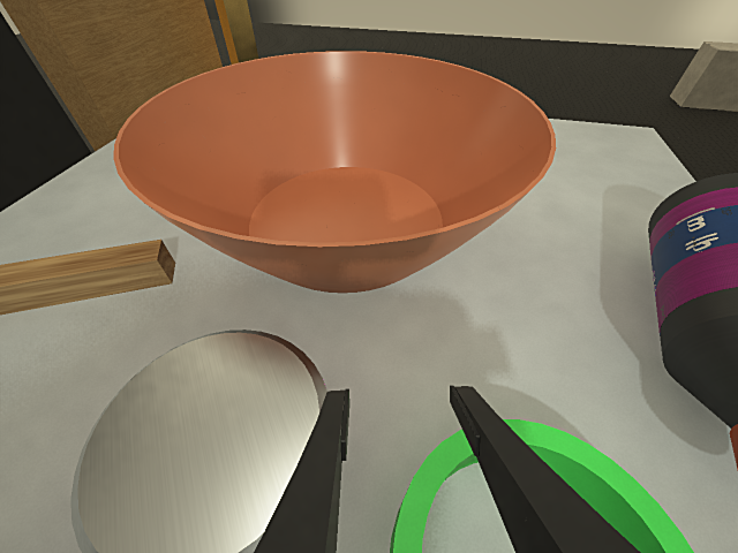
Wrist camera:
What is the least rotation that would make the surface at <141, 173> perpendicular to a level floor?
23 degrees
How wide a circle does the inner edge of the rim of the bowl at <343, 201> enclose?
22.0 cm
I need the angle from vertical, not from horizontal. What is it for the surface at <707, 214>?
43 degrees
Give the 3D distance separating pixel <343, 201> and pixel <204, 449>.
18.6 cm
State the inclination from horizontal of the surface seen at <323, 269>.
62 degrees
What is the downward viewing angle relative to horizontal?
48 degrees
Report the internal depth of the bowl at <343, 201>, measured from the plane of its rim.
7.4 cm
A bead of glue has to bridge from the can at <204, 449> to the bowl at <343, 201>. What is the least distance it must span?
2.6 cm
